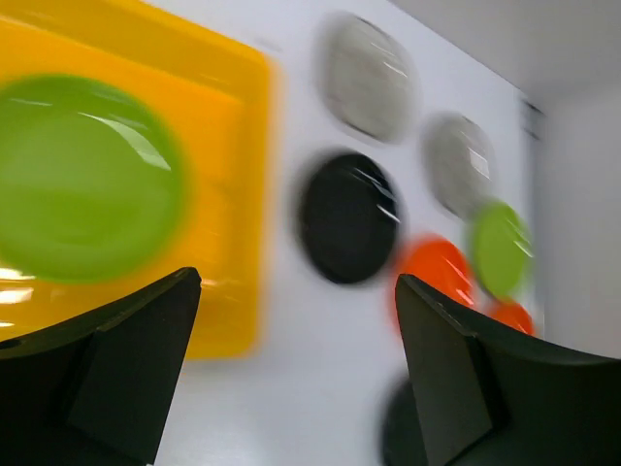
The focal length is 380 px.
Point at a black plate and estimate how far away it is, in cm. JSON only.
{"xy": [347, 208], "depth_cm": 41.6}
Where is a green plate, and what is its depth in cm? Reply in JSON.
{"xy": [91, 174], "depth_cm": 27.8}
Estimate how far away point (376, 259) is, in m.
0.435
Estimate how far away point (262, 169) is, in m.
0.331
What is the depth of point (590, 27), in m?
0.505
